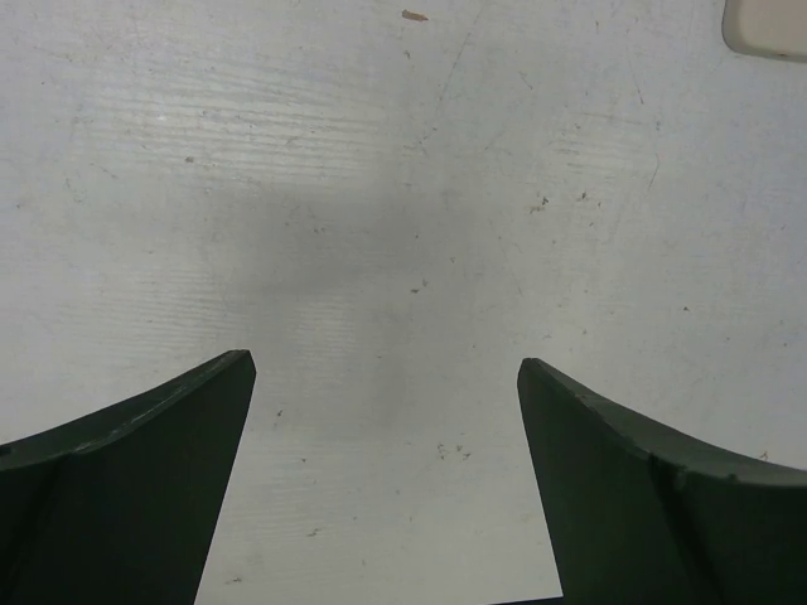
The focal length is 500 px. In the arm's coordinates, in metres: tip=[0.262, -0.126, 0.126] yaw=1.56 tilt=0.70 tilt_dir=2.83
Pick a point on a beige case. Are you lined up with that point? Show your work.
Beige case: pixel (766, 28)
Going straight down, the gripper lands at: (341, 294)
Offset right in the image ≈ 0.235 m
Offset up in the image ≈ 0.144 m
Image right, in the arm's axes = (cos(yaw), sin(yaw)) = (cos(1.56), sin(1.56)) = (0.011, 1.000)
Image up, in the arm's axes = (-sin(yaw), cos(yaw)) = (-1.000, 0.011)
Move = offset right · image right + offset up · image up = 0.235 · (0.011, 1.000) + 0.144 · (-1.000, 0.011) = (-0.141, 0.237) m
Goal = tip + move = (0.262, -0.126) + (-0.141, 0.237) = (0.121, 0.111) m
Length of the move = √((-0.141)² + 0.237²) = 0.276 m
Lined up (within 0.02 m)? 0.276 ≥ 0.02, so no
